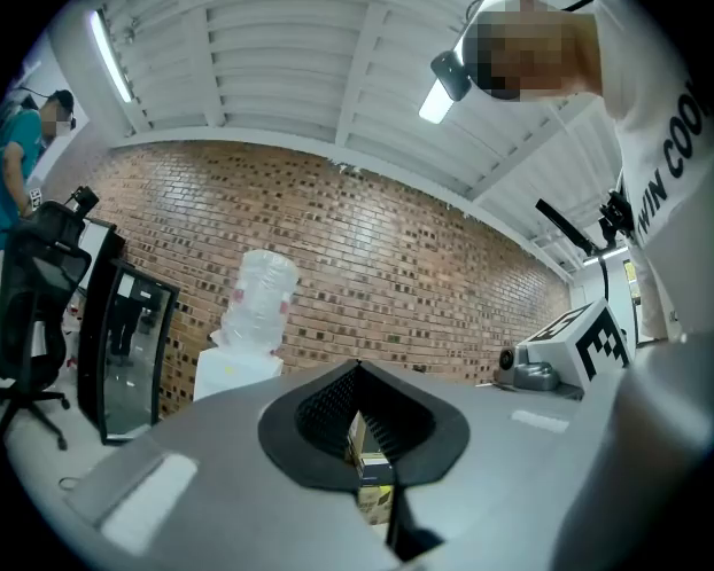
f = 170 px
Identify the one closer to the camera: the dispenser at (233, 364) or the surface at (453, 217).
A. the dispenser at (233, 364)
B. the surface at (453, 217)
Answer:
A
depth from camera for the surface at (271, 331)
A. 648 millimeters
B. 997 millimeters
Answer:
A
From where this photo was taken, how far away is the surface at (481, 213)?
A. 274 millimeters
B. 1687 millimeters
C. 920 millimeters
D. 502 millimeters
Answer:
B
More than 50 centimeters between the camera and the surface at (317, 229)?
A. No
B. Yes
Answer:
B
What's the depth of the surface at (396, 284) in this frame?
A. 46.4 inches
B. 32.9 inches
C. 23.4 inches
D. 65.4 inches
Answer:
A
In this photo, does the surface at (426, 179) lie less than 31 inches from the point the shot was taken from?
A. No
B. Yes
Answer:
A
